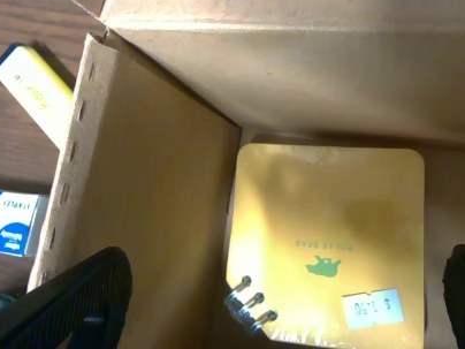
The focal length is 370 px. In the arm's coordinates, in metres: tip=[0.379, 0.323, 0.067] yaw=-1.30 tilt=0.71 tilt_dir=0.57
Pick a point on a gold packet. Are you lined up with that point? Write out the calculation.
Gold packet: pixel (328, 240)
Going straight down, the gripper lands at: (320, 261)
Offset right in the image: about 0.004 m
Offset up in the image: about 0.008 m
Image right, in the arm's axes = (cos(yaw), sin(yaw)) = (cos(-1.30), sin(-1.30)) = (0.267, -0.964)
Image up, in the arm's axes = (-sin(yaw), cos(yaw)) = (0.964, 0.267)
Move = offset right * image right + offset up * image up = 0.004 * (0.267, -0.964) + 0.008 * (0.964, 0.267) = (0.009, -0.002) m
Target = tip + move = (0.379, 0.323) + (0.009, -0.002) = (0.388, 0.321) m
Distance to move = sqrt(0.009^2 + (-0.002)^2) = 0.009 m
Lined up (within 0.02 m)? 0.009 < 0.02, so yes
